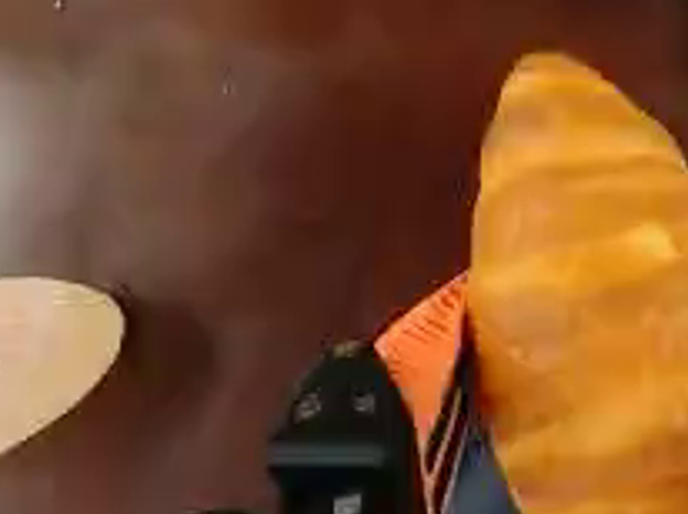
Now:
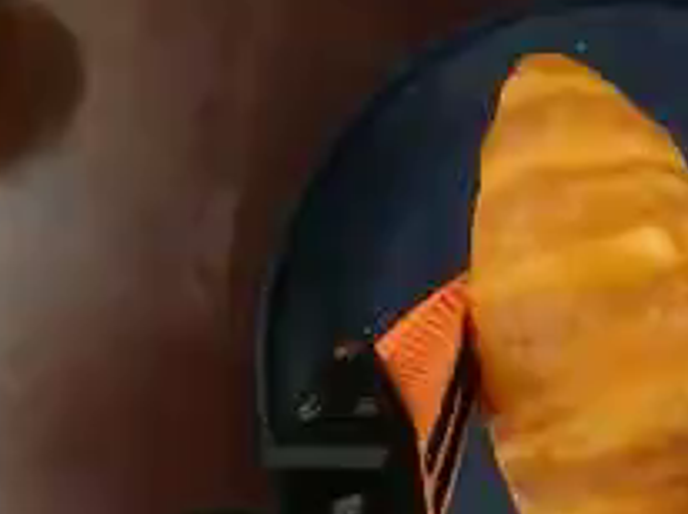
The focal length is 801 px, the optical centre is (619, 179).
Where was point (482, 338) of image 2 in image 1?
moved
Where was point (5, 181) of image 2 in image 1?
[123, 485]
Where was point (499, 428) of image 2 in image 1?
moved
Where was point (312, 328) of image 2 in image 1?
out of view
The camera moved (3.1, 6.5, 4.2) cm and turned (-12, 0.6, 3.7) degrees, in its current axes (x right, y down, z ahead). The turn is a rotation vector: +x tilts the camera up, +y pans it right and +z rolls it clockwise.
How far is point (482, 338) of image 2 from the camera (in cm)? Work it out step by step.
Match in image 1: it moved, so can't triangulate
Estimated depth ≈ 16.6 cm
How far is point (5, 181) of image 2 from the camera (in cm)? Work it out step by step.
Match in image 1: (123, 485)
Lens distortion: small
Without the rotation = (123, 485) rotated by (12, -0.6, -3.7) degrees = (155, 335)
Disparity in y = 335 − 181 = 154 px
Pixels from centre = 335 − 179 = 156 px
Depth = (focal length × move down − pixels from centre × move ahead) / disparity = (801 × 6.5 − 156 × 4.2) / 154 = (5206.5 − 655.2) / 154 = 4551.3 / 154 = 29.6 cm
